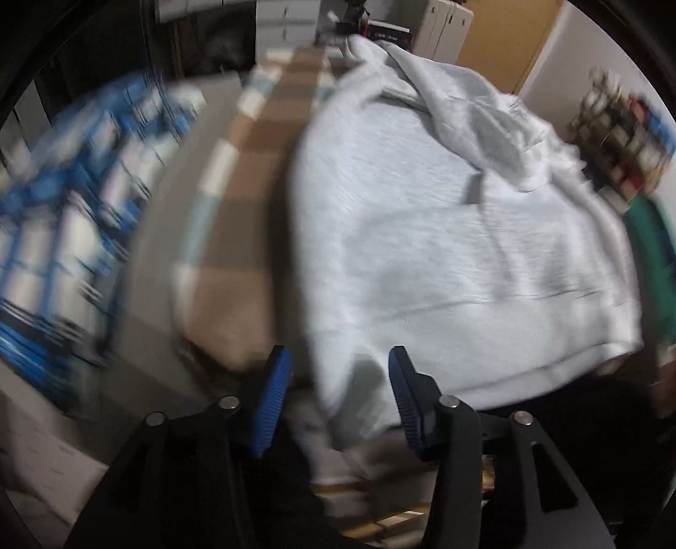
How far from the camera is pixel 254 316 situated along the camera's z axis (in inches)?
5.45

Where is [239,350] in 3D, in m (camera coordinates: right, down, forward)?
(-0.053, 0.034, 0.130)

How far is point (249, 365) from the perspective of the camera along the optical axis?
0.420 ft

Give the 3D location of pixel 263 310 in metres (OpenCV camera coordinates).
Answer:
(-0.042, 0.012, 0.140)

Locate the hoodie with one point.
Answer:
[444, 236]

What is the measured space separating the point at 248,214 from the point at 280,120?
4.87 inches

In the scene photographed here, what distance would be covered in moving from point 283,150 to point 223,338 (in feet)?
0.508

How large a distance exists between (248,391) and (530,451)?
0.093 metres

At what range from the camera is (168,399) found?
130 mm

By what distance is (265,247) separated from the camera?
154 mm

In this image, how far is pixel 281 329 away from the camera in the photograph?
137 mm

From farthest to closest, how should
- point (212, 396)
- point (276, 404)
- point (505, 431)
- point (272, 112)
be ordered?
1. point (272, 112)
2. point (212, 396)
3. point (276, 404)
4. point (505, 431)

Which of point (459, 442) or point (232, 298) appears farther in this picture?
point (232, 298)

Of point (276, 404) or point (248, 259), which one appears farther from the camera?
point (248, 259)

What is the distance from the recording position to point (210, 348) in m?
0.129

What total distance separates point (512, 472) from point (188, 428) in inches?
3.82

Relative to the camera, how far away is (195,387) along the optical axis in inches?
5.40

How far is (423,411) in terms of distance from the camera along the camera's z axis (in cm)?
7.3
